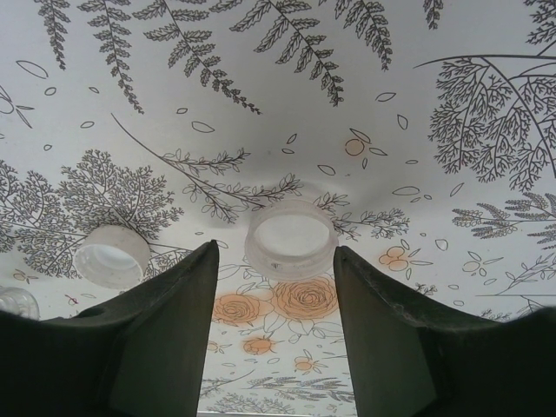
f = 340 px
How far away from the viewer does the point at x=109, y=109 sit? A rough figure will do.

12 centimeters.

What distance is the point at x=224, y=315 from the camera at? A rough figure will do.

20 centimeters.

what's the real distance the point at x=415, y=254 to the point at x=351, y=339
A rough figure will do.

7 centimeters.

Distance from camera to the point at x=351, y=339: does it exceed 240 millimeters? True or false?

False.

